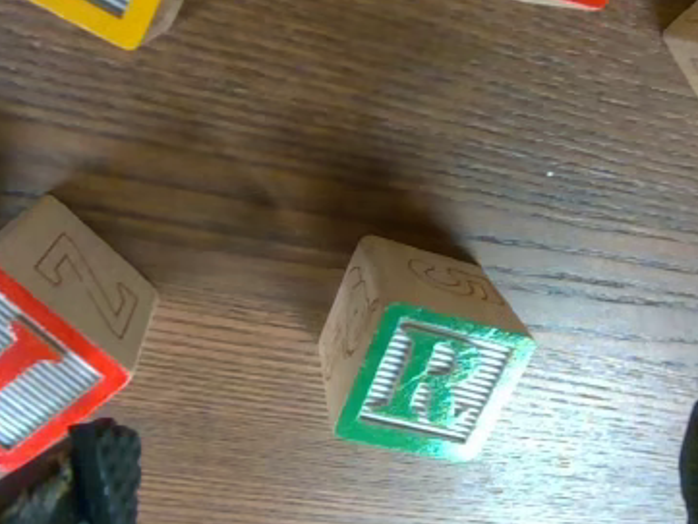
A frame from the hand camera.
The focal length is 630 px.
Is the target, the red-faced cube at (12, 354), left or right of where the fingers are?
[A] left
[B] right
A
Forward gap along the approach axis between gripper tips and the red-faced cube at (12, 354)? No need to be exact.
9 mm.
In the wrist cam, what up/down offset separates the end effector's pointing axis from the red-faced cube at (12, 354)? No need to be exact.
11 mm up.
